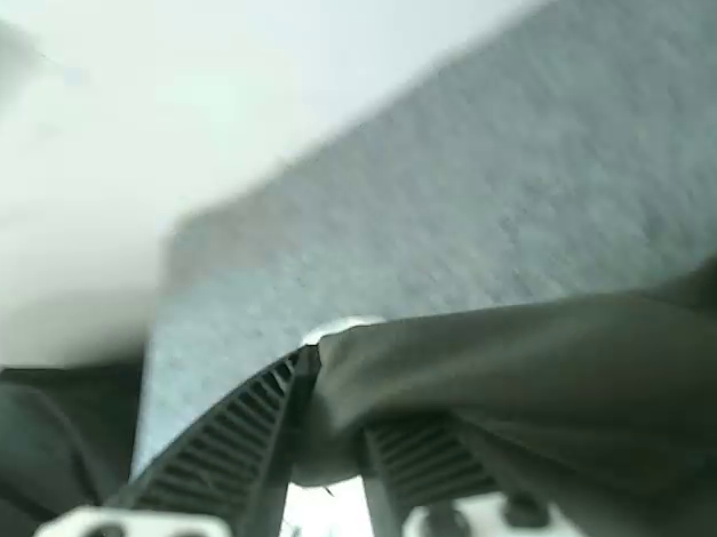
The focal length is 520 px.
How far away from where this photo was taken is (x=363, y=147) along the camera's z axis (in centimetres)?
45.5

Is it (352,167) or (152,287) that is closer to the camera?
(352,167)

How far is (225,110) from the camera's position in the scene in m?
0.451

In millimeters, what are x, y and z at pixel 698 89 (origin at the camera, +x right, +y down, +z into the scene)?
(190, -100, 295)

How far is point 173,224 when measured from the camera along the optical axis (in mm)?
563

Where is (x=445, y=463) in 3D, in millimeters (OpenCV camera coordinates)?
(15, 35, 93)

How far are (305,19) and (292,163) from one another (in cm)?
13.3

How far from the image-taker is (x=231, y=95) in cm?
44.0

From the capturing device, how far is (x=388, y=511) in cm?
8.5

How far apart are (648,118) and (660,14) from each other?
7.6 centimetres

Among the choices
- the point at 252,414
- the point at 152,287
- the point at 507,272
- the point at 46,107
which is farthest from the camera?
the point at 152,287

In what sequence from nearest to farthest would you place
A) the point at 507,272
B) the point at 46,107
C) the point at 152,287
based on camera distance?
the point at 507,272 < the point at 46,107 < the point at 152,287

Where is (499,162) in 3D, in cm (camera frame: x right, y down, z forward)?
(9.6, -7.2, 35.7)

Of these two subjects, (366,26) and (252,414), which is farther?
(366,26)

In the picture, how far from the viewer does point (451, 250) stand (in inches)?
13.93

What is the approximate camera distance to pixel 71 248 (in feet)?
1.929

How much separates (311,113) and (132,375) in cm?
47.7

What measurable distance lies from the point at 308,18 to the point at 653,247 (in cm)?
28.6

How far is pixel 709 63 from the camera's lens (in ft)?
0.972

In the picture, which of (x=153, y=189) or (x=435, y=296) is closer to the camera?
(x=435, y=296)

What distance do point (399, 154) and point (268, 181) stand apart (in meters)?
0.149

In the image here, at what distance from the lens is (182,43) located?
40.1 cm

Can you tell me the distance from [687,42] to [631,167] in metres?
0.084
